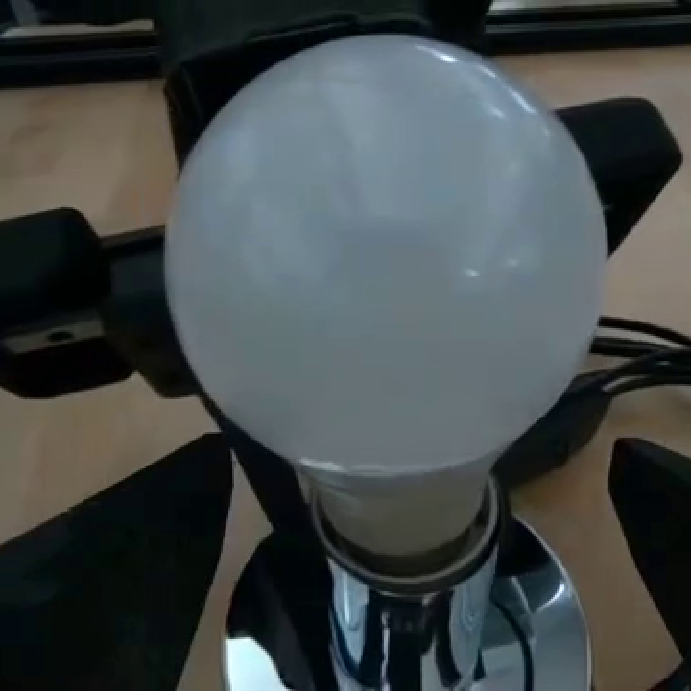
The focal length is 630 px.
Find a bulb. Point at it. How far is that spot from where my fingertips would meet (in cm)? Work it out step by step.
Where the fingertips would meet: at (423, 455), depth ≈ 10.9 cm
Bulb: at (386, 238), depth ≈ 6.6 cm
Ahead = object depth − fingertip depth = 6.6 − 10.9 = -4.3 cm
Right of the fingertips ≈ -0.8 cm
Down from the fingertips ≈ -3.0 cm
Straight-line distance = √(ahead² + right² + down²) = √((-4.3)² + (-0.8)² + (-3.0)²) = 5.3 cm
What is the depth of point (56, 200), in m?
0.38
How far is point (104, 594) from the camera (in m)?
0.07
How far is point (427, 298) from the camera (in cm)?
6.7
